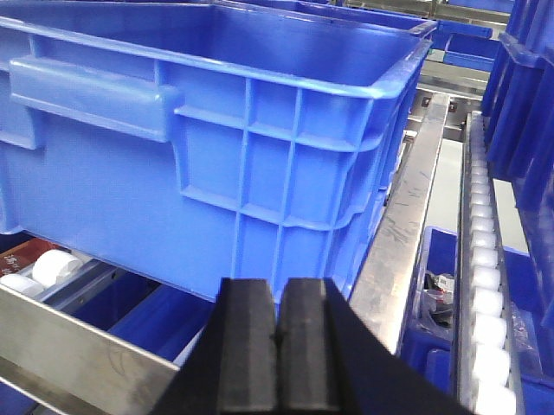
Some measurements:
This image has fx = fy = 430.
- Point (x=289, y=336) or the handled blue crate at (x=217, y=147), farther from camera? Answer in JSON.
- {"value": "handled blue crate at (x=217, y=147)"}
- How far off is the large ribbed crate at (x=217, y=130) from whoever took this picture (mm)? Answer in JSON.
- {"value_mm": 223}
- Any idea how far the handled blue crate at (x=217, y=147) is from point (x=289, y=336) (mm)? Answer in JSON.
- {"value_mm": 154}
